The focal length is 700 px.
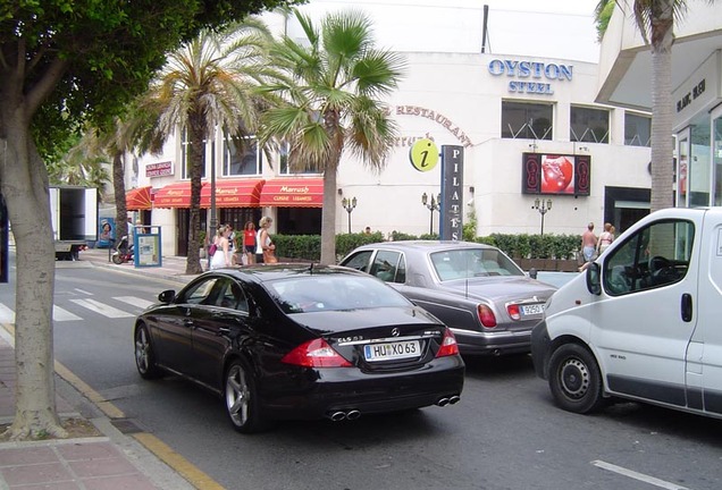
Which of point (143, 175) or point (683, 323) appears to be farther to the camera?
point (143, 175)

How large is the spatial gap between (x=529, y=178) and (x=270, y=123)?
58.7 ft

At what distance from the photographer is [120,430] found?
631 cm

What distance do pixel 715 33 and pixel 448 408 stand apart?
8688 millimetres

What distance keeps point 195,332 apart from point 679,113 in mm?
14264

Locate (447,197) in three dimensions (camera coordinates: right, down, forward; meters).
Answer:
(2.21, -1.20, 17.72)

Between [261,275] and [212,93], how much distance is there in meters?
17.9

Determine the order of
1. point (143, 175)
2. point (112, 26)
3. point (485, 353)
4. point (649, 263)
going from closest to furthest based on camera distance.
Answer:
point (112, 26) → point (649, 263) → point (485, 353) → point (143, 175)

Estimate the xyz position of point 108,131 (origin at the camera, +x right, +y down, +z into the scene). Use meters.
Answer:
(-2.59, -1.17, 7.15)

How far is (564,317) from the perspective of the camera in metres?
6.94

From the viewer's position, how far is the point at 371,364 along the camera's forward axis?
5582mm

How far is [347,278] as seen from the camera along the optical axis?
6.82 metres

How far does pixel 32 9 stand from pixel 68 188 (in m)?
30.3

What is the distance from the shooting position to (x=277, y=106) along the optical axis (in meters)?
19.1

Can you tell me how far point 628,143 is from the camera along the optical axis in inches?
1431

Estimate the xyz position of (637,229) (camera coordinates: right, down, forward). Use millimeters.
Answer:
(2553, -142, 6438)

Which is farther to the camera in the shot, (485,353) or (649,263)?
(485,353)

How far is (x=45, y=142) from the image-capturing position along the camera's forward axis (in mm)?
7035

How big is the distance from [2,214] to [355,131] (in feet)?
34.8

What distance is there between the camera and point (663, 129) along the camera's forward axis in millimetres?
11734

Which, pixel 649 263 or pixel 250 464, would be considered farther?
pixel 649 263

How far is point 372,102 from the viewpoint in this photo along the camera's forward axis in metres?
16.8

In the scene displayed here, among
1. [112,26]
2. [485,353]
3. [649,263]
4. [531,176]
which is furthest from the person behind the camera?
[531,176]
